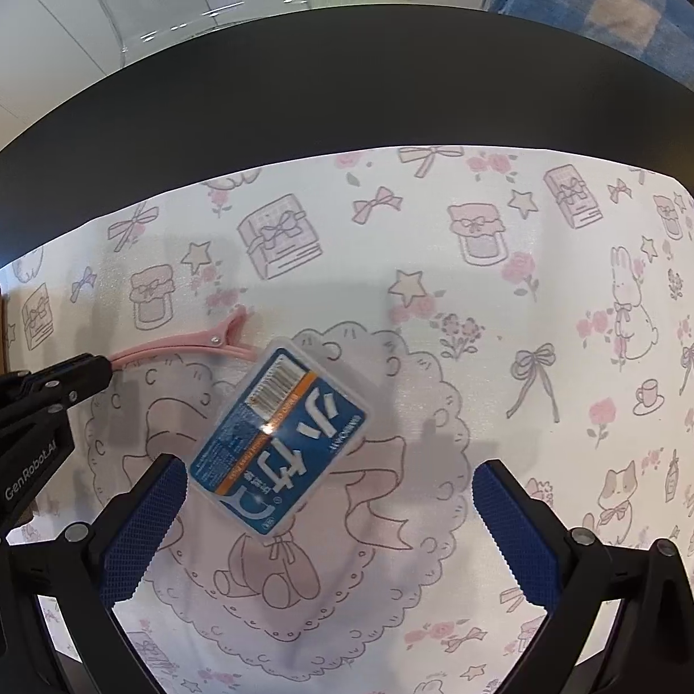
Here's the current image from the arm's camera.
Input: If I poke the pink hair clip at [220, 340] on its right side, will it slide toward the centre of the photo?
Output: No
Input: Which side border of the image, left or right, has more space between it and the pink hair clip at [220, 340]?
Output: Right
